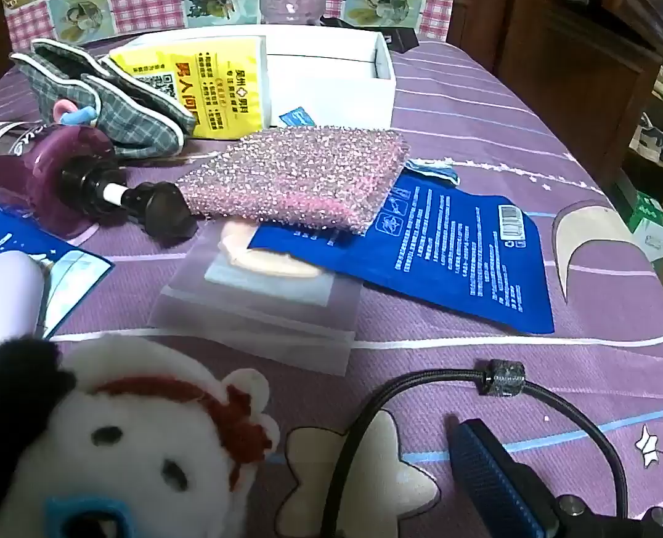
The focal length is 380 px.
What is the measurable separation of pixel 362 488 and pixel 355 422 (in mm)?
21

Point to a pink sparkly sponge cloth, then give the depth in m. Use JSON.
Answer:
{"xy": [295, 175], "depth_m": 0.146}

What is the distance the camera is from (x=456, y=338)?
137 mm

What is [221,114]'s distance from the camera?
0.678ft

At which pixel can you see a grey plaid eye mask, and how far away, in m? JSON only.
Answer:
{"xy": [98, 90], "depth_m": 0.156}

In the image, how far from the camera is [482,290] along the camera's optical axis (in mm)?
145

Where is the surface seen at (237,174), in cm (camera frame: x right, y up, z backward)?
(-3.8, 4.0, -15.1)

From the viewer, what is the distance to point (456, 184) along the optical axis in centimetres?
20.4

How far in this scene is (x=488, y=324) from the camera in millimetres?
143

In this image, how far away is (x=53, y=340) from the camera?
0.120 metres

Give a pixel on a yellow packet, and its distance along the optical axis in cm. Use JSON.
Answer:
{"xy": [196, 76], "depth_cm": 18.8}

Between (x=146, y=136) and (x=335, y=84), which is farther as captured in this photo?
(x=335, y=84)

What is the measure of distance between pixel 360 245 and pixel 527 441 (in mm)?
99

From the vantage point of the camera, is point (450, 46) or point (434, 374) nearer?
point (434, 374)

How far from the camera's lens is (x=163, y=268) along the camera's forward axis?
149 millimetres

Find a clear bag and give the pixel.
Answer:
(258, 293)

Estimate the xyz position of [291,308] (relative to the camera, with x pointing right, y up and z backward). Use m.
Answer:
(-0.015, -0.014, -0.138)

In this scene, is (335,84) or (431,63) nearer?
(335,84)

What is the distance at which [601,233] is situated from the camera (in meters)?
0.200

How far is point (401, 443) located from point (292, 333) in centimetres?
5.3

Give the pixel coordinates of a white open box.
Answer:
(331, 71)

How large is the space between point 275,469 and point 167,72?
0.212 m
